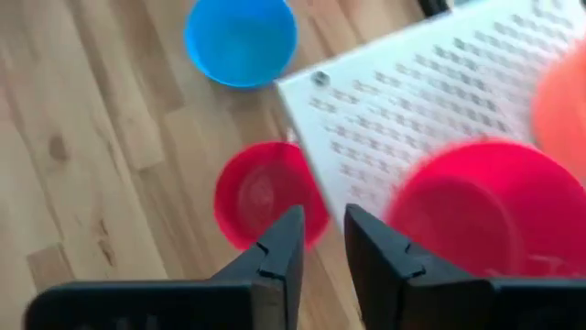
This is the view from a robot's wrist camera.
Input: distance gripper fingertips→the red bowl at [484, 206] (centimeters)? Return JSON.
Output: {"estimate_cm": 12.8}
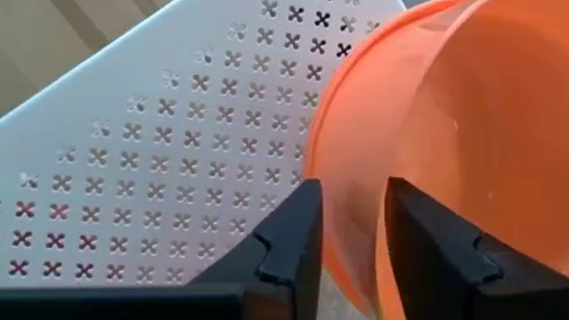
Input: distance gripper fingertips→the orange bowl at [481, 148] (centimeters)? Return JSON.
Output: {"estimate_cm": 9.0}
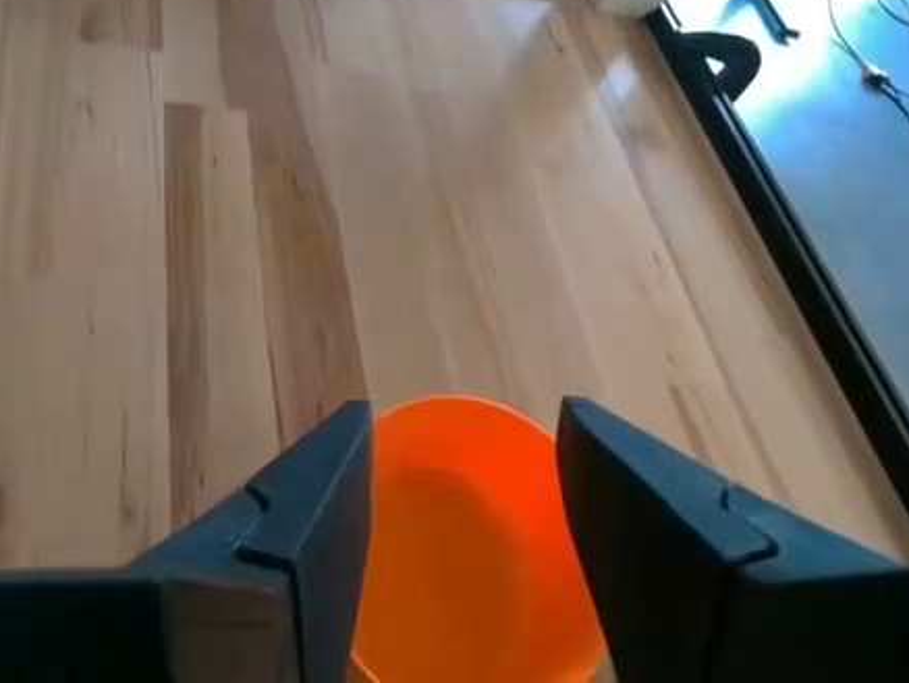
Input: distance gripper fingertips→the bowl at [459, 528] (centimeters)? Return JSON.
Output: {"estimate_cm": 19.6}
